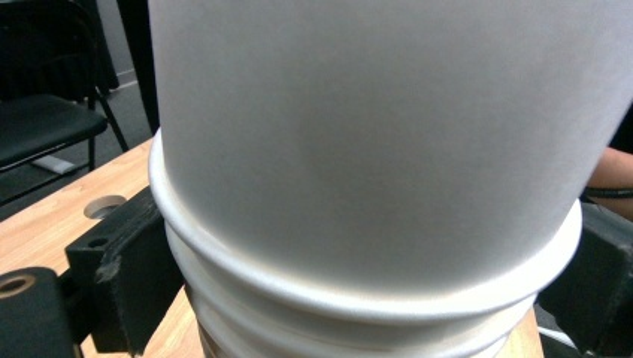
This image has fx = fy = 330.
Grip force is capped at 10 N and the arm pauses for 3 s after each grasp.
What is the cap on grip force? 10 N
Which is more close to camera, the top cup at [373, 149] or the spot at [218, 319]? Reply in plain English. Of the two, the top cup at [373, 149] and the spot at [218, 319], the one nearest the camera is the top cup at [373, 149].
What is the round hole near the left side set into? The light wooden tabletop
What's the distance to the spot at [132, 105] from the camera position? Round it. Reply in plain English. Relative to the camera, the spot at [132, 105] sits at a depth of 204 cm.
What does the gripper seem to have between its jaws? A stack of white cups
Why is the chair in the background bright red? The chair in the background is actually black, not red.
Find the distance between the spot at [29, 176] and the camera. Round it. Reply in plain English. Judging by eye, the spot at [29, 176] is 142 cm from the camera.
